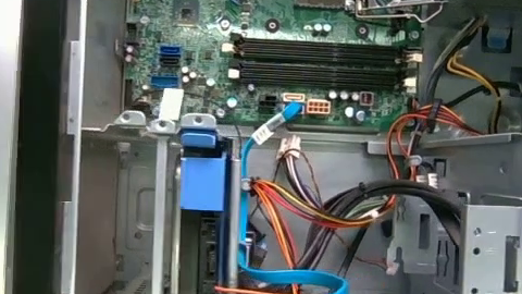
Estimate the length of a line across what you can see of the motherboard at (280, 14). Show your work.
Actual span ≈ 24.6 cm
Edges: (127, 14), (425, 14)
Apparent span = 425 - 127 = 298 px
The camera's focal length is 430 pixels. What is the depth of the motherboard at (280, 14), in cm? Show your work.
Distance = focal length * actual span / apparent span = 430 * 24.6 / 298 = 35.5 cm
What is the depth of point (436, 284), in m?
0.316
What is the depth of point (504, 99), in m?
0.374
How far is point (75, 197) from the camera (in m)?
0.208
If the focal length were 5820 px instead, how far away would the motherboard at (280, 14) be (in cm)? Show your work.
Distance = focal length * actual span / apparent span = 5820 * 24.6 / 298 = 480.4 cm
